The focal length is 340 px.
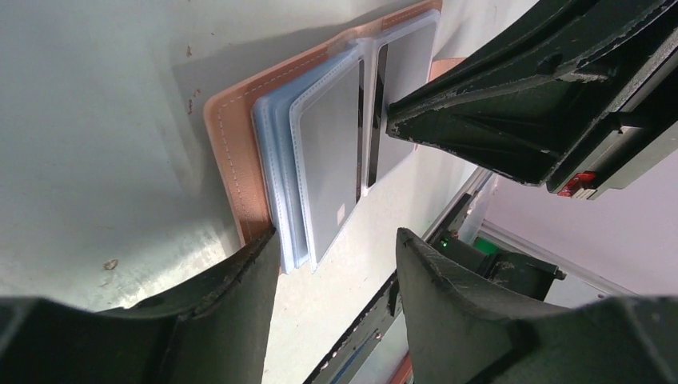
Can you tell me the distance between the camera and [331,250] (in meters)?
0.234

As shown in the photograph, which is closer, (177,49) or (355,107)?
(177,49)

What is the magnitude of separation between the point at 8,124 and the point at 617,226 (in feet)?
2.583

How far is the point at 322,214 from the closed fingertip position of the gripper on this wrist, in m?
0.018

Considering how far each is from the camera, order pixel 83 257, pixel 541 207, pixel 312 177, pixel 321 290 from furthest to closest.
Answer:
pixel 541 207 > pixel 321 290 > pixel 312 177 > pixel 83 257

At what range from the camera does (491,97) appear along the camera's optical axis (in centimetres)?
14.9

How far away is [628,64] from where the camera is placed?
0.371 ft

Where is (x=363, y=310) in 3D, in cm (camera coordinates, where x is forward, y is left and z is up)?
(36.5, -2.4, -12.4)

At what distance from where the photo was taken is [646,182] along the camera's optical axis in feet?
1.767

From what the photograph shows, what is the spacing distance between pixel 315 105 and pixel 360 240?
15.8 cm

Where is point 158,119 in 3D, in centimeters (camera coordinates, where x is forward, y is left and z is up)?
(10.0, 5.3, 2.2)

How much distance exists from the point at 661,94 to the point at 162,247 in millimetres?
181

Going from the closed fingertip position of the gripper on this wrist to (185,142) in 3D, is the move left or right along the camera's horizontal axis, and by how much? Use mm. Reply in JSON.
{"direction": "left", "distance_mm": 49}

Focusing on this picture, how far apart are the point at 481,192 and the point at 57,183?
0.582m

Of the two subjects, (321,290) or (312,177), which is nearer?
(312,177)

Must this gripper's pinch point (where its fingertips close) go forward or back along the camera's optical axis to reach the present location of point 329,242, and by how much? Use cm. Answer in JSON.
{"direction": "forward", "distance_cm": 3.4}

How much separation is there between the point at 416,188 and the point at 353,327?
0.159 m

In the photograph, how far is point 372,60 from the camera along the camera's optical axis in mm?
154

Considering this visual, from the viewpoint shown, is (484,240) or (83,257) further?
(484,240)

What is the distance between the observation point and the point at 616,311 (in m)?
0.034

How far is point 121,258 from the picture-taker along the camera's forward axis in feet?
0.363

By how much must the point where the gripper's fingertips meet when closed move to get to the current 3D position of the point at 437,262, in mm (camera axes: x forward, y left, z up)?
(-48, -30, -3)

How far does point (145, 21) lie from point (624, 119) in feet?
0.519

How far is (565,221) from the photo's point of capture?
26.36 inches

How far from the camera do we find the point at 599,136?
0.132 metres

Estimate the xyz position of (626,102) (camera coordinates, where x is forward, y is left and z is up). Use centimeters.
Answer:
(12.1, -10.2, 3.2)

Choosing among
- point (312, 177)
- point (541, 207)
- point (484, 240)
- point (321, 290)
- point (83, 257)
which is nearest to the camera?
point (83, 257)
